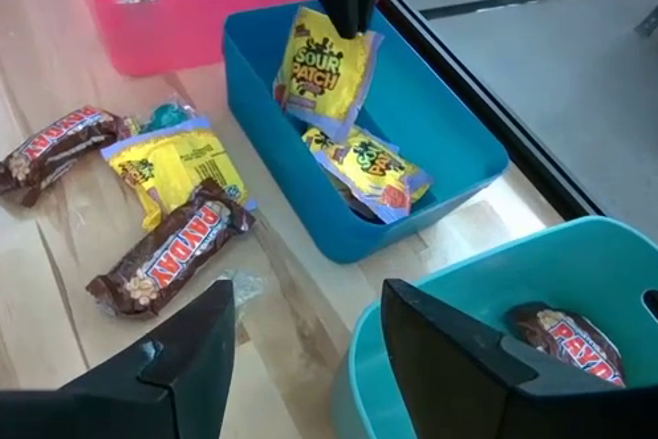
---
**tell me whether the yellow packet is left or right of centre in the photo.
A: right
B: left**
B

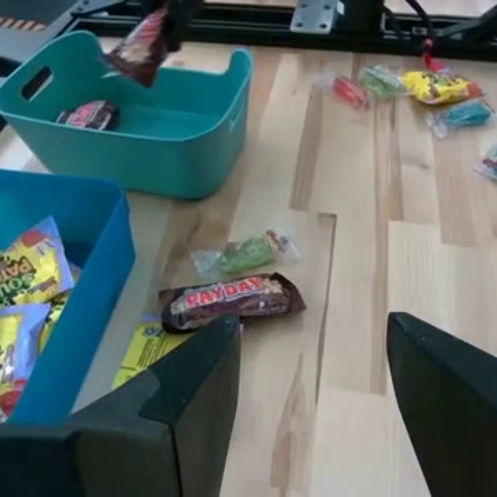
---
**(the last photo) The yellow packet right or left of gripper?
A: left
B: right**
A

